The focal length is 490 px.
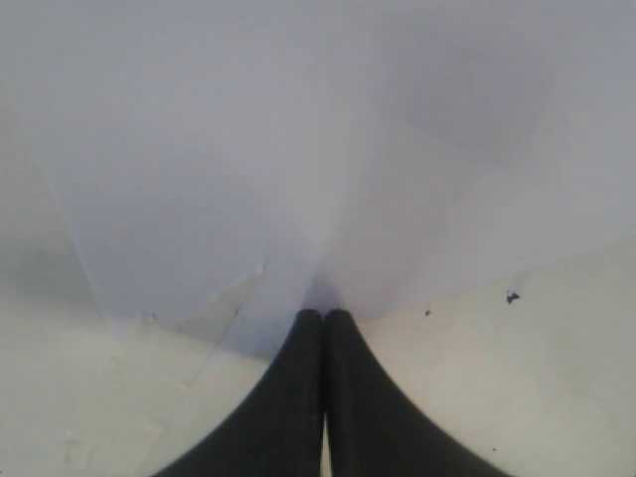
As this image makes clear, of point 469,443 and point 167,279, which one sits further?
point 469,443

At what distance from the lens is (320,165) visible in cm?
11.3

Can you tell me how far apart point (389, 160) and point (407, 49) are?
0.082ft

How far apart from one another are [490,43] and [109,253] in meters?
0.10

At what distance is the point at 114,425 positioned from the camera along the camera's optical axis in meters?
0.12

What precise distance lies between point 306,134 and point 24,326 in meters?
0.08

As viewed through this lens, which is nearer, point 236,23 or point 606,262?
point 236,23

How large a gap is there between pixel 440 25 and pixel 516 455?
0.12 m

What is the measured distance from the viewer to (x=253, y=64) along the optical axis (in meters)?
0.11

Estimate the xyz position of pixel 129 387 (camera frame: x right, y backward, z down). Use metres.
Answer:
(-0.045, -0.119, 0.041)

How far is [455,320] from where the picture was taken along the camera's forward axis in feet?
0.42

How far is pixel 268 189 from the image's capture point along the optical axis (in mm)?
113

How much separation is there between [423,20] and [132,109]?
0.218 ft

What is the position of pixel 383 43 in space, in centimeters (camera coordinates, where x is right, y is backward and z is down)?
(1.5, -10.9, -3.8)

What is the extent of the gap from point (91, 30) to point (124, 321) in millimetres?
64

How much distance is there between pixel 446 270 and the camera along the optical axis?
0.404ft

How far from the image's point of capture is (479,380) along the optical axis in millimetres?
132

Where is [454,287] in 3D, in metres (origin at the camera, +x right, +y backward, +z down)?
(0.035, -0.125, 0.018)

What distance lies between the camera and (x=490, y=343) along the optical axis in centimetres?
13.0

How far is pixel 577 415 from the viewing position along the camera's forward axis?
13.9 cm
